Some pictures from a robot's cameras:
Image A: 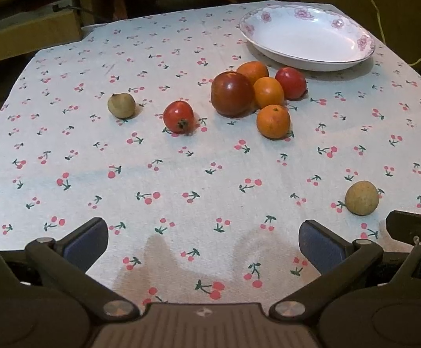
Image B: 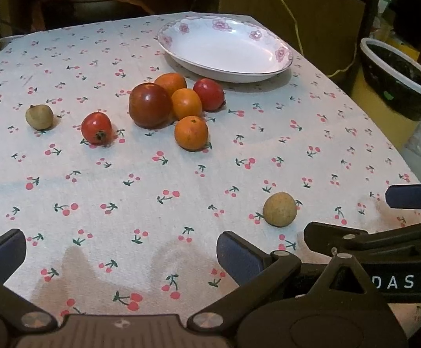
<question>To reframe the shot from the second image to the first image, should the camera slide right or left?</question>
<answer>Left.</answer>
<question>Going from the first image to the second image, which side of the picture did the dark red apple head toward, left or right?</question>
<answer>Left.</answer>
